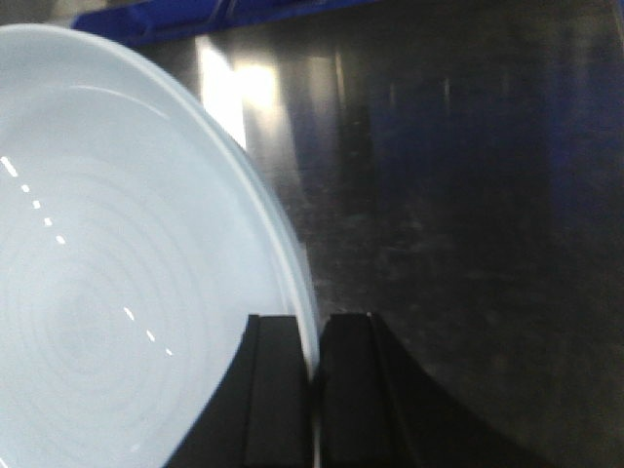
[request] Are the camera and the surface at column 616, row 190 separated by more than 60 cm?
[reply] nope
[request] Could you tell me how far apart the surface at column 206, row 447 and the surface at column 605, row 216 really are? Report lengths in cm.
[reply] Somewhere around 27.3 cm.
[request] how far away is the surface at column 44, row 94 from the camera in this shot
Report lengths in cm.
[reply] Roughly 17.0 cm.
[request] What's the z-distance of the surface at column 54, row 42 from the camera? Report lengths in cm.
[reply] That's 13.4 cm.
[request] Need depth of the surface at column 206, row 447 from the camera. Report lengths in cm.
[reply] The surface at column 206, row 447 sits about 7.0 cm away.
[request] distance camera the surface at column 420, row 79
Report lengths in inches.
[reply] 15.3 in or so.
